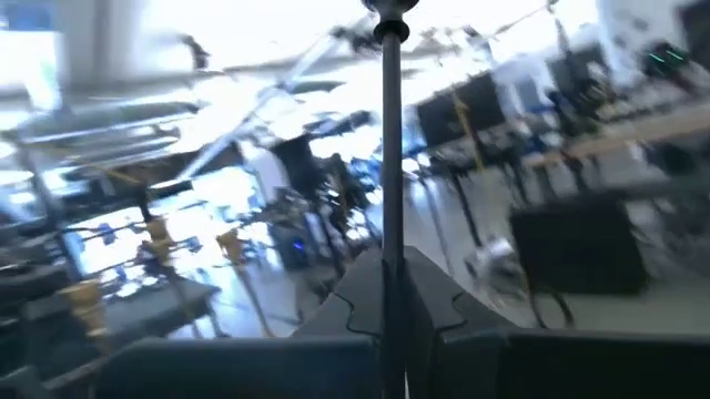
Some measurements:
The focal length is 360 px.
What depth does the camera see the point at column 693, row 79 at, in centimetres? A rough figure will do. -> 234 centimetres
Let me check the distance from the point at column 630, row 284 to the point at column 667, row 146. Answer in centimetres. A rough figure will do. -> 88 centimetres
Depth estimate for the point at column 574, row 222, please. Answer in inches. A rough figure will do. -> 81 inches
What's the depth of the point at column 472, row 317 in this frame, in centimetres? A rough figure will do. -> 6 centimetres
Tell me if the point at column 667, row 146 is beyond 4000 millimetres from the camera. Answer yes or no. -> no
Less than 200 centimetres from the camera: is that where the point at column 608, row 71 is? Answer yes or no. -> no
